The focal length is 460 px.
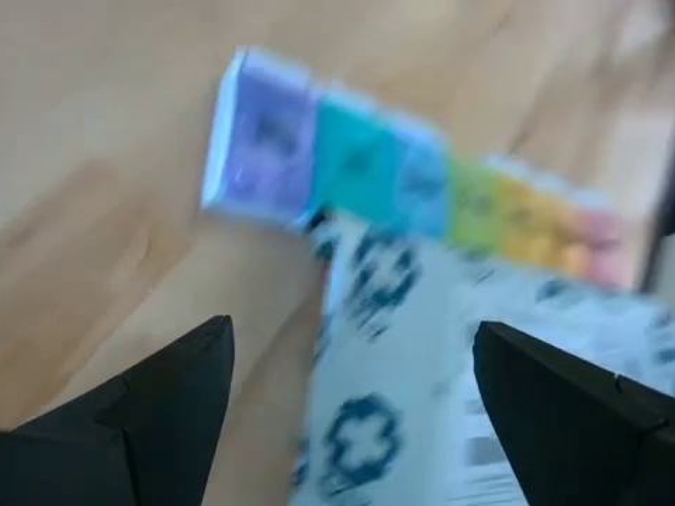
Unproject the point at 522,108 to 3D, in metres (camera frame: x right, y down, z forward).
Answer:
(0.111, -0.087, 0.279)

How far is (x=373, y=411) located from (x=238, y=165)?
8.5cm

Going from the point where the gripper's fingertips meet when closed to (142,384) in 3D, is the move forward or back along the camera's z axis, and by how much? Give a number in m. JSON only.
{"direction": "back", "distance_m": 0.041}

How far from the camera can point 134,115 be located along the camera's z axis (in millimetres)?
152

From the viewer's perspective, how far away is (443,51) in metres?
0.249

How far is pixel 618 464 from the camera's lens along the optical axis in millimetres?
65

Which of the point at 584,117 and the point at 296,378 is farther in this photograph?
the point at 584,117

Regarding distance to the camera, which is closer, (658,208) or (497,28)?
(497,28)

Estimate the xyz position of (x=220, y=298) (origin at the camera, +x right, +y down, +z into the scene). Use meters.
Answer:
(-0.041, 0.016, 0.157)

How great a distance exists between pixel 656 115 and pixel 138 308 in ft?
1.387

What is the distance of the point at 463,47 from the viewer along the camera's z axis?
0.851 ft

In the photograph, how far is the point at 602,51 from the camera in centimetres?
35.3

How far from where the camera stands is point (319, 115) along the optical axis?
0.542ft

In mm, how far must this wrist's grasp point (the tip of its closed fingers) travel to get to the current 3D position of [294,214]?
59

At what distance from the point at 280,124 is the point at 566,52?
0.857ft

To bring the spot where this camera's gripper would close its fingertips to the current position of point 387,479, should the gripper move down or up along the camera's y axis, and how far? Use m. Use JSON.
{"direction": "down", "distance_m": 0.046}

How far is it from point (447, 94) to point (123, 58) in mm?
161

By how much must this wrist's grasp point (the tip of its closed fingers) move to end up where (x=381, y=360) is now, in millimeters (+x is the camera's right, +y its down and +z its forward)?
(8, 11, 23)

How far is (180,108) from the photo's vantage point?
16.2 centimetres

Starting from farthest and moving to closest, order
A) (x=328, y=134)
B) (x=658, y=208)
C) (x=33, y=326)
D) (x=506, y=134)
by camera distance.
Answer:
(x=658, y=208) > (x=506, y=134) > (x=328, y=134) > (x=33, y=326)

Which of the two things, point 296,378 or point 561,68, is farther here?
point 561,68

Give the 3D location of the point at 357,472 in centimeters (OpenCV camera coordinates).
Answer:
(0.6, 6.2, 12.7)

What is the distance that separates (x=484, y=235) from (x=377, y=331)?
90 mm

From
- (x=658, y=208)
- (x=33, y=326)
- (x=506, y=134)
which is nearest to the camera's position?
(x=33, y=326)

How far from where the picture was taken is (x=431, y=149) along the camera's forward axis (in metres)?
0.195

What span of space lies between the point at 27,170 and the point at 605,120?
0.356 metres

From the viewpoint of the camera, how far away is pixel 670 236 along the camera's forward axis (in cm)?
35.6
